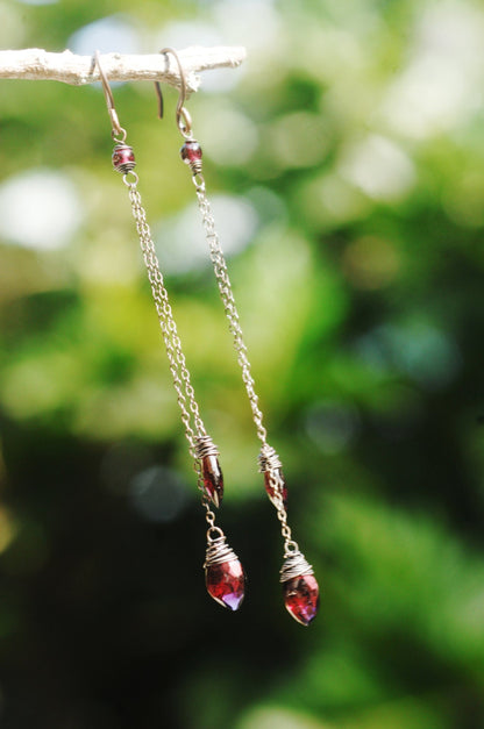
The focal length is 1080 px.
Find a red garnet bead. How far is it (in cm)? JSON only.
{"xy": [301, 598], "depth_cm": 16.5}
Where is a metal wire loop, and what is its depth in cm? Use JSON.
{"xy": [182, 98], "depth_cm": 17.1}
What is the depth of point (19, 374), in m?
0.254
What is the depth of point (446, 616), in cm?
21.5
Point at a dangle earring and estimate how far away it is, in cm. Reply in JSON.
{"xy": [268, 457], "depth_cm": 16.8}
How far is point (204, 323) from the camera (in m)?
0.249
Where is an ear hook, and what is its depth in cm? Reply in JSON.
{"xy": [109, 104], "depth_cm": 17.0}
